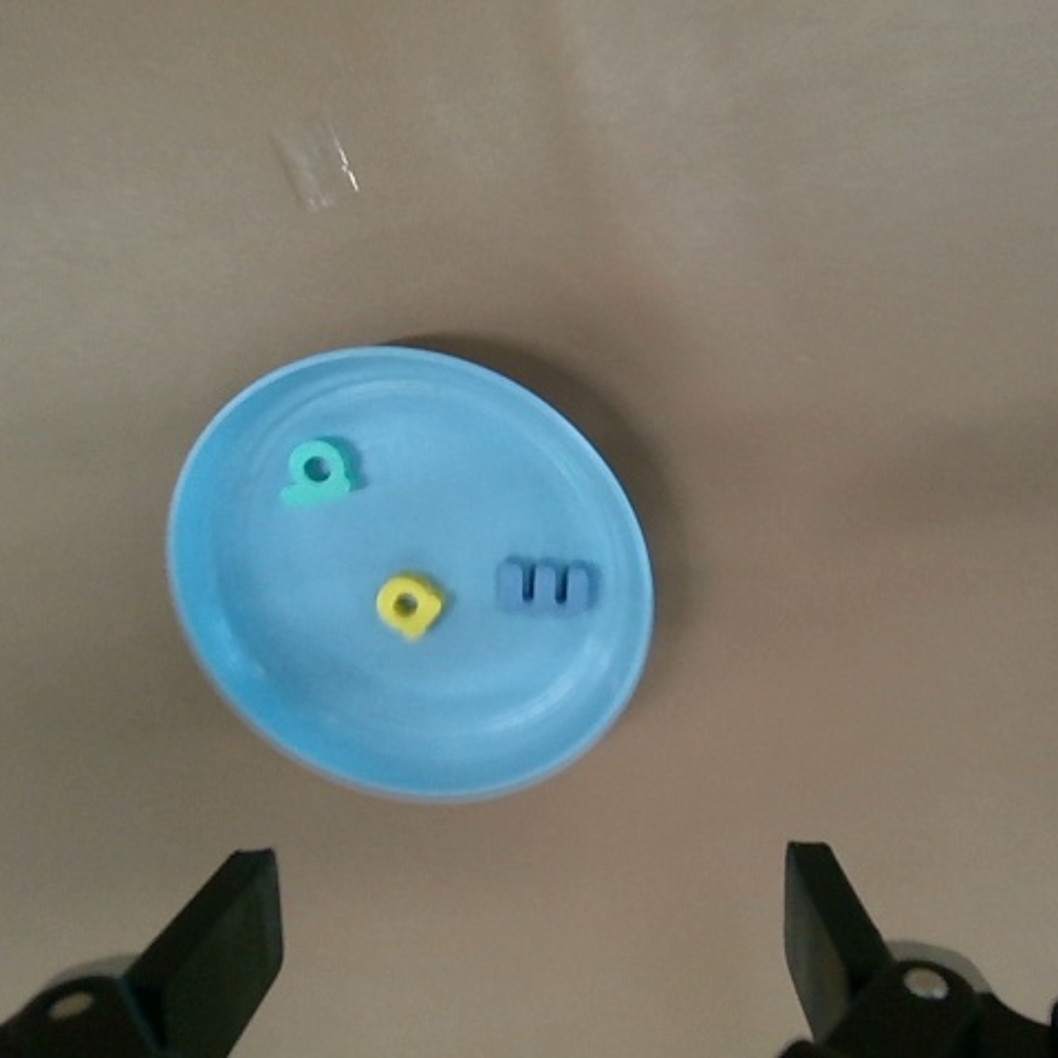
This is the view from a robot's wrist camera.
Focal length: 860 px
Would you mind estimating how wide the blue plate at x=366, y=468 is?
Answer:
Just about 19.7 cm.
